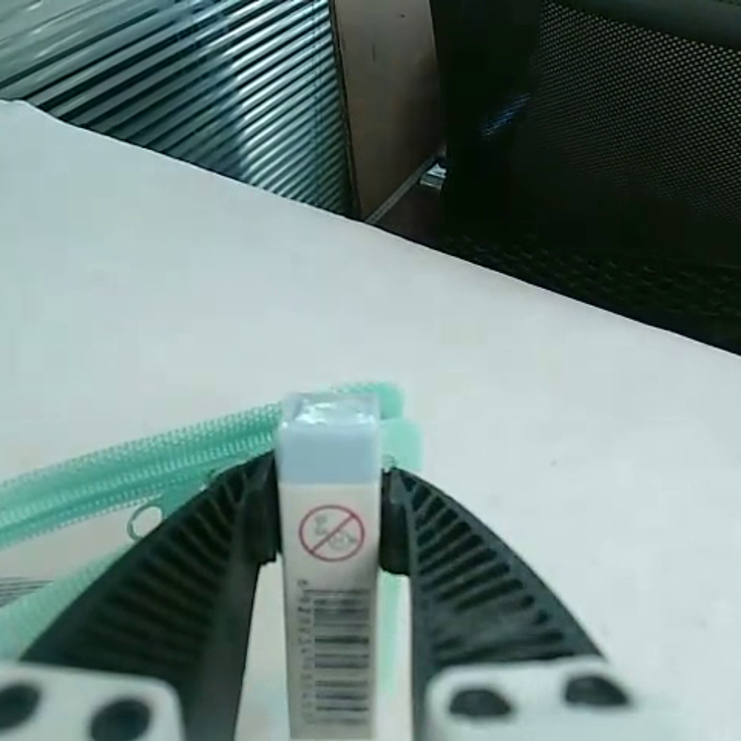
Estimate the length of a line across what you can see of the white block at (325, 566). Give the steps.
Physical span ≈ 1.7 cm
Edges: (283, 566), (377, 566)
Apparent span = 377 − 283 = 94 px
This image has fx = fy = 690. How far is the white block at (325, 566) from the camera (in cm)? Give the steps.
Distance from the camera = focal length × physical span / apparent span = 690 × 1.7 / 94 = 12.5 cm
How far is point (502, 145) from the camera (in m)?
0.654
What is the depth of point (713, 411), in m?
0.430
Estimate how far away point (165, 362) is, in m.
0.455
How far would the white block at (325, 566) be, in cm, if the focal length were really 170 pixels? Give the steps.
Distance from the camera = focal length × physical span / apparent span = 170 × 1.7 / 94 = 3.1 cm
